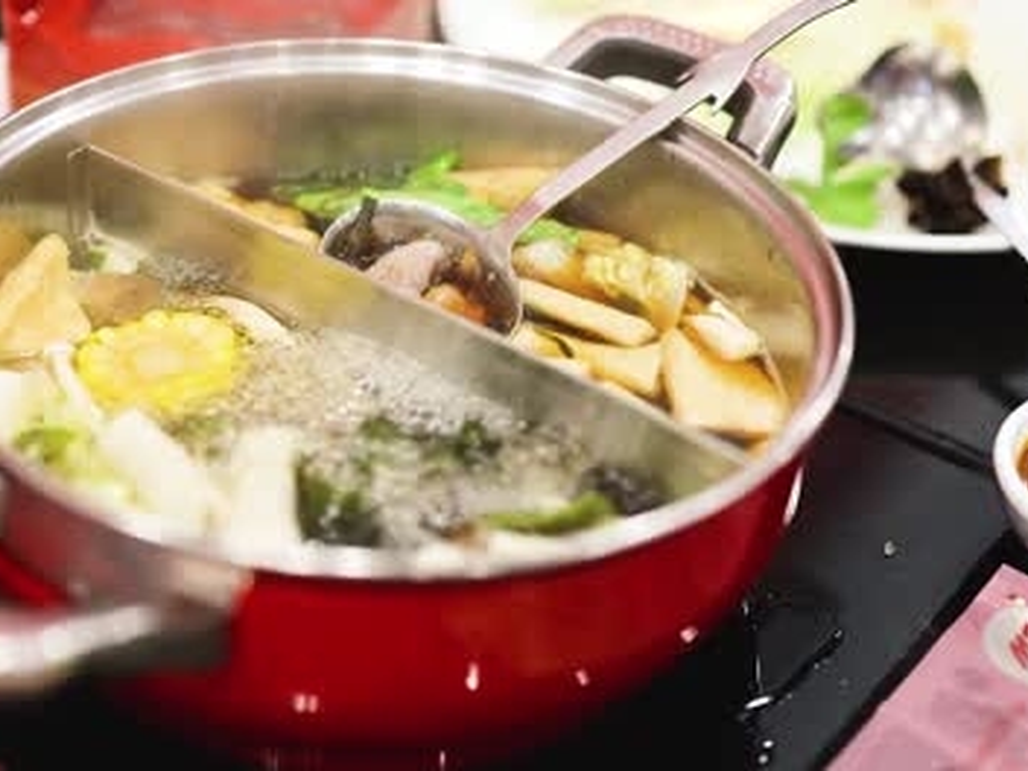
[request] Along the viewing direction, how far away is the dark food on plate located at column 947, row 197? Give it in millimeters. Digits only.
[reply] 885
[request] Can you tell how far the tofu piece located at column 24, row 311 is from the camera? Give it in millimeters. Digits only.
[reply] 725
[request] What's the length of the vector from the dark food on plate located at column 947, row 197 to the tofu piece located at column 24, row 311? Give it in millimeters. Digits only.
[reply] 354
